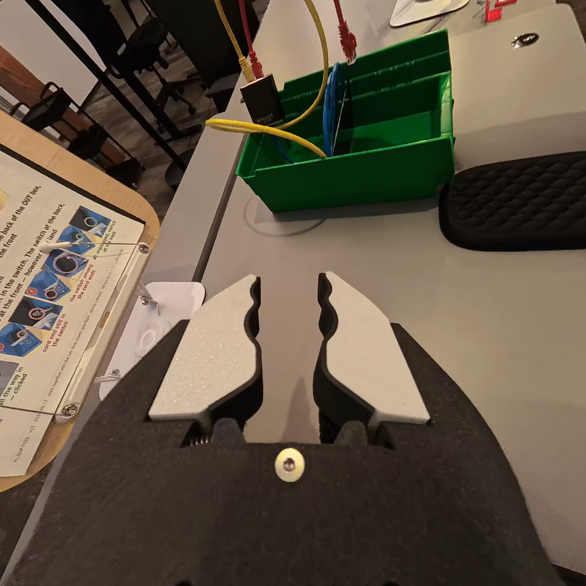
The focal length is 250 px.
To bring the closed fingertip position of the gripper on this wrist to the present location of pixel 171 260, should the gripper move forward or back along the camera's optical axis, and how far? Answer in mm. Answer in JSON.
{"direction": "forward", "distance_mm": 364}

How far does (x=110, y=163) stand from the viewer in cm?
230.2

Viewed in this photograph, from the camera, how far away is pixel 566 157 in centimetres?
29.1

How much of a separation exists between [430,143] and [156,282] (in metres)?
0.501

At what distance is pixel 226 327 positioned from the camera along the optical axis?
0.293ft

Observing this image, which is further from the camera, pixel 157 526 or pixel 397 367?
pixel 397 367

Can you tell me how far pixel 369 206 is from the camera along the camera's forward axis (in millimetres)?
388

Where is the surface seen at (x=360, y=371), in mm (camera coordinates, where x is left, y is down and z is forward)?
(-20, 24, 74)

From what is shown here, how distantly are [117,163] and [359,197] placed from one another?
288.8cm

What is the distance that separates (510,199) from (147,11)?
531.2cm

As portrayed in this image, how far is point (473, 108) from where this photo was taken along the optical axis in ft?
1.282

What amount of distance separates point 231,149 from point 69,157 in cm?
37.9

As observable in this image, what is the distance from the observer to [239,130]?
12.26 inches

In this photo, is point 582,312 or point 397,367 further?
point 582,312

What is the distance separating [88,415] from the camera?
1.384 ft

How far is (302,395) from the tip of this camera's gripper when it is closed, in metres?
0.216

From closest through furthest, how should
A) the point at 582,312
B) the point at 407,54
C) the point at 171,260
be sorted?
the point at 582,312 → the point at 407,54 → the point at 171,260

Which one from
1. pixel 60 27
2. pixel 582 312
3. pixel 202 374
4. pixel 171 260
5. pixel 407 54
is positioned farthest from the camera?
pixel 60 27

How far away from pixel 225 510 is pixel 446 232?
369 mm

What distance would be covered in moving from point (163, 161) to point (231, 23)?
148.4 centimetres

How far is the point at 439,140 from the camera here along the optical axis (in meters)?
0.270

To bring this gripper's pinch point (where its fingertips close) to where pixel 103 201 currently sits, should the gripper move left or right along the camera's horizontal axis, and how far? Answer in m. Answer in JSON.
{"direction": "left", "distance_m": 0.232}

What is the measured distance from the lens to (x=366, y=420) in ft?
0.208

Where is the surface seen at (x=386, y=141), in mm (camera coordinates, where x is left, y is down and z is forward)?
(-162, -261, 425)

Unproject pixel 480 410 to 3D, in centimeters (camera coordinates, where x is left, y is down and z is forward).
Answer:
(-18.6, 11.6, 24.4)

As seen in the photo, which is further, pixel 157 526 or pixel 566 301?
pixel 566 301

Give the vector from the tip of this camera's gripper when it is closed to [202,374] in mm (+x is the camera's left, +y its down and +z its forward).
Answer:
(25, 32, -72)
